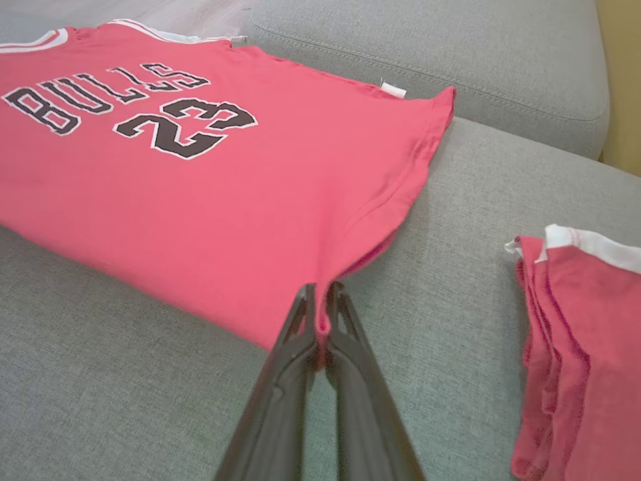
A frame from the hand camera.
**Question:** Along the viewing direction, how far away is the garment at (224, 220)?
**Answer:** 19.7 cm

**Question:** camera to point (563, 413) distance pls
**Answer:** 13.8 cm

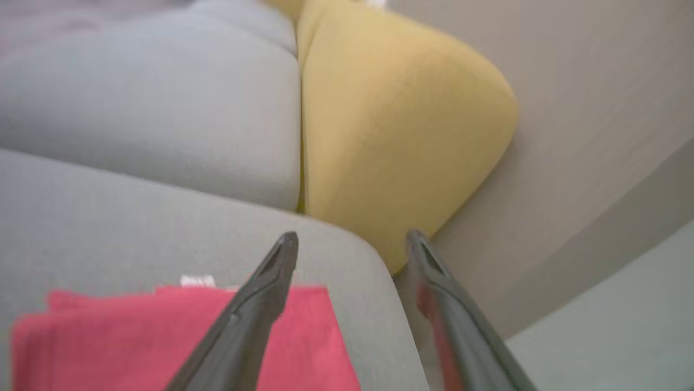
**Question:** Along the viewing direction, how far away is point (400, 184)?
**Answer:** 52.1 cm

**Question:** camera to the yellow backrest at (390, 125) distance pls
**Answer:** 43.8 cm

